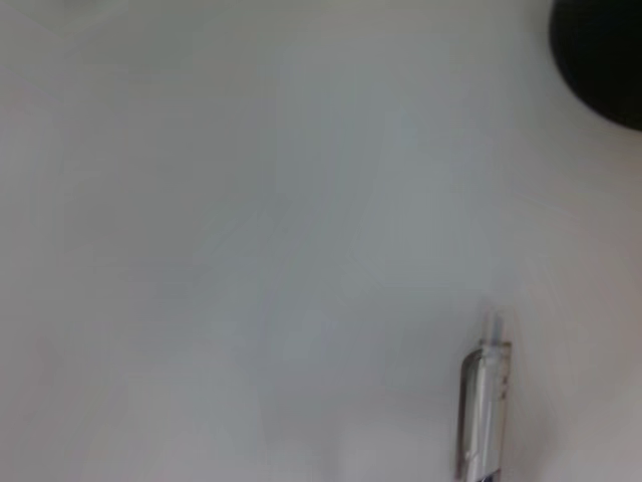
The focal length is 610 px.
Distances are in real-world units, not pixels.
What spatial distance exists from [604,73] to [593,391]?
0.112 m

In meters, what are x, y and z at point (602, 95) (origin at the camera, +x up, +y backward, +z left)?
(0.053, -0.222, -0.100)

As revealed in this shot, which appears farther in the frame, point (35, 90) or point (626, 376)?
point (35, 90)

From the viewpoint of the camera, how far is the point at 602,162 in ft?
0.729

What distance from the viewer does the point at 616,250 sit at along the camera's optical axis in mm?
217

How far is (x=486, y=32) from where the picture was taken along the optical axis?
0.764 feet

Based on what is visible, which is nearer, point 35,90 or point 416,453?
point 416,453

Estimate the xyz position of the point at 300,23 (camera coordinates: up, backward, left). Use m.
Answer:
(0.086, -0.239, 0.011)

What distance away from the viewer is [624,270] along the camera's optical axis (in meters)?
0.216

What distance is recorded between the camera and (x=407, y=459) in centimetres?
21.2

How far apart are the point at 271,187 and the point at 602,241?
0.121 meters

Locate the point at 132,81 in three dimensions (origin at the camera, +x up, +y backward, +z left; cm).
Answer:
(6.3, -24.1, 7.6)

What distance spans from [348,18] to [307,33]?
0.017 m

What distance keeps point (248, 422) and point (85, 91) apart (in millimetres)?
142

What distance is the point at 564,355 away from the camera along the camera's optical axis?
213 millimetres

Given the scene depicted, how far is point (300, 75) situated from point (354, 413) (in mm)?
128

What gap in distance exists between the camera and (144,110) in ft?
0.782

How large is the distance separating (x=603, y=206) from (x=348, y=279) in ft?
0.312

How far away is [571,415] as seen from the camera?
210mm

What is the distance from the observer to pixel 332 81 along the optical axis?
23.4 cm
